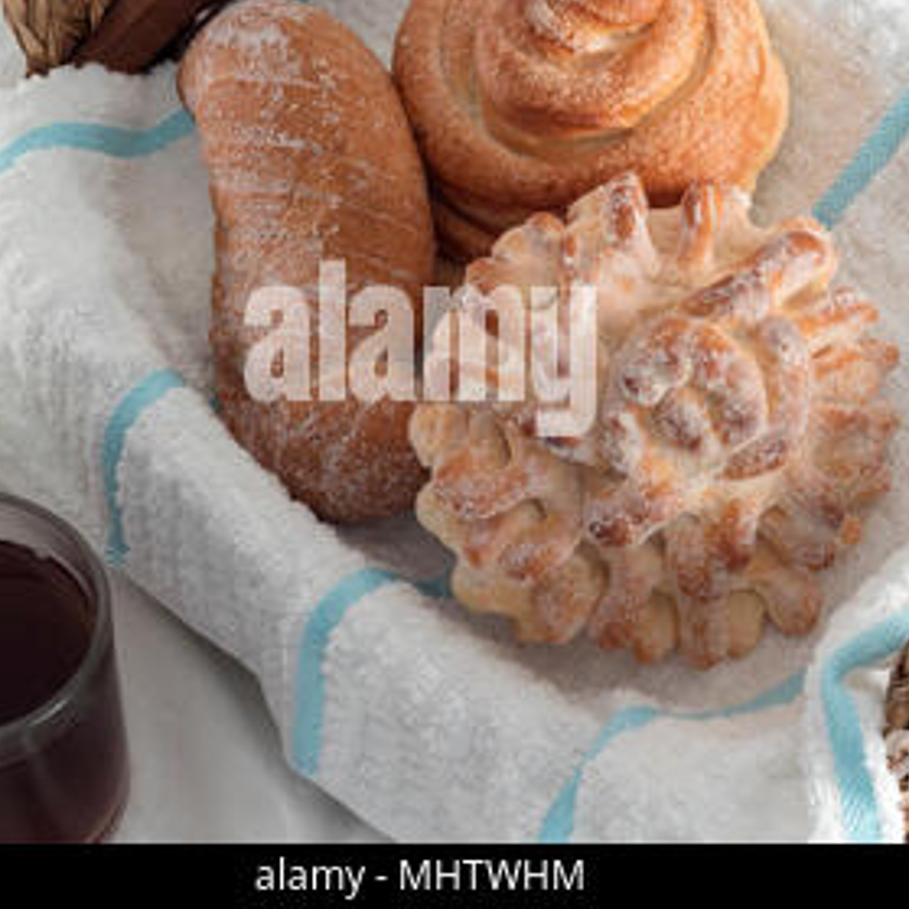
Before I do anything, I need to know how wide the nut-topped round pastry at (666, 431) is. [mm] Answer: The width of the nut-topped round pastry at (666, 431) is 115mm.
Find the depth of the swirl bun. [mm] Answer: From where the picture was taken, the swirl bun is about 816mm away.
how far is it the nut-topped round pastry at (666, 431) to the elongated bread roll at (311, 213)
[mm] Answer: Going straight from the nut-topped round pastry at (666, 431) to the elongated bread roll at (311, 213) covers 125mm.
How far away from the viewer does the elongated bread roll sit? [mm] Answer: Looking through the camera, the elongated bread roll is about 807mm away.
